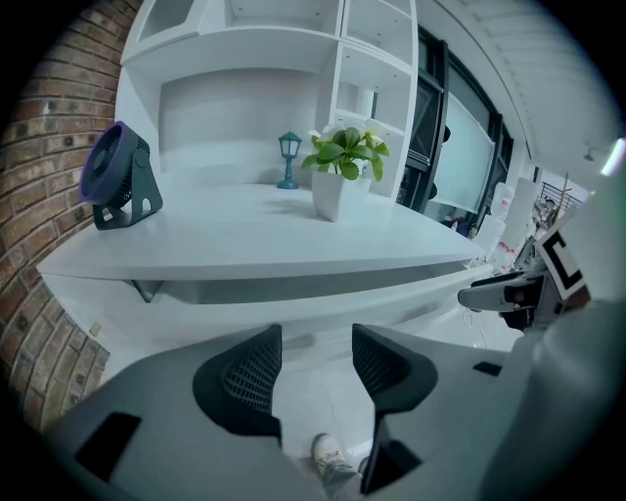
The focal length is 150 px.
Question: Would you say point (441, 209) sits under 70cm away from the camera? Return JSON.
Answer: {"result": false}

Question: In this image, is the small lantern figurine at (289, 159) over 80cm away from the camera? Return JSON.
Answer: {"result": false}

Question: How far away from the viewer does point (276, 273) sit? Use cm. Return JSON.
Answer: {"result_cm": 11.9}

Question: which one closer to camera, point (230, 146) or point (432, 240)? Return JSON.
Answer: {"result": "point (432, 240)"}

Question: Looking at this photo, what's the depth of point (322, 224)? Use cm. Return JSON.
Answer: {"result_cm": 20.1}

Question: Can you tell how far point (381, 120) is from the camera? Use cm. Return JSON.
Answer: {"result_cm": 45.2}

Question: Tell me the distance between the camera and point (448, 234). Use cm. Return JSON.
Answer: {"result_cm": 26.5}

